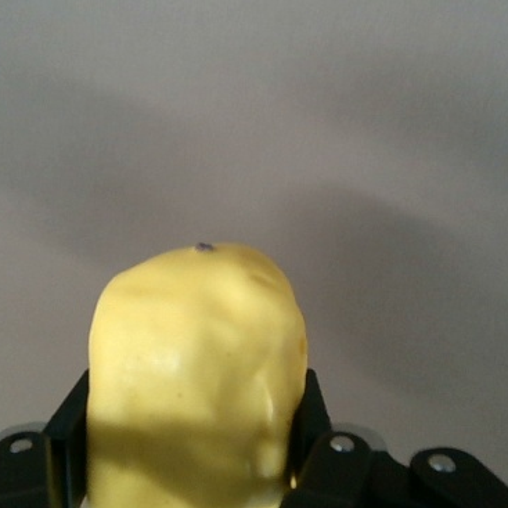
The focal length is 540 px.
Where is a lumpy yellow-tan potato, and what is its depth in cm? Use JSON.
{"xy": [198, 349], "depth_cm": 12.8}
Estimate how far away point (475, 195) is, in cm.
23.9
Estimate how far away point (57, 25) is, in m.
0.251
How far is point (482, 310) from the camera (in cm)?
25.8
